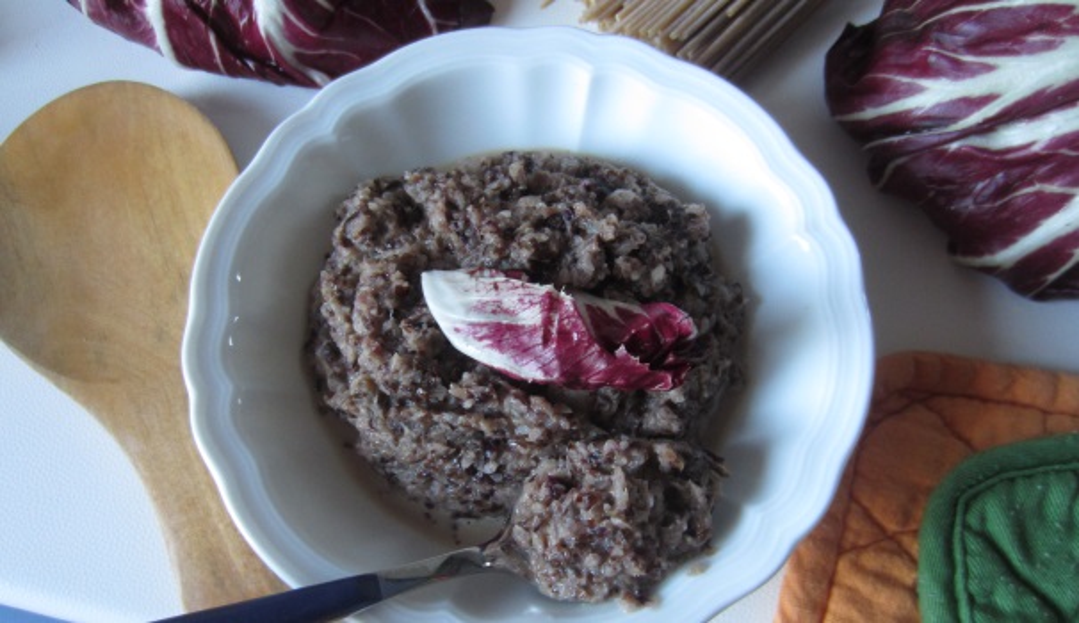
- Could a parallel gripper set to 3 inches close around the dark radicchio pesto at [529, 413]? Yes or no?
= no
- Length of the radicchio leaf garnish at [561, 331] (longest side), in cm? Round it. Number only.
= 8
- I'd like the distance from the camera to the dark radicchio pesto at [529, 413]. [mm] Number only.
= 418
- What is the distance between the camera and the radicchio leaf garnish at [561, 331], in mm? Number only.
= 404
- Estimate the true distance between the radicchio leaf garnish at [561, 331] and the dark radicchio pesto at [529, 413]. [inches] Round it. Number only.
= 1
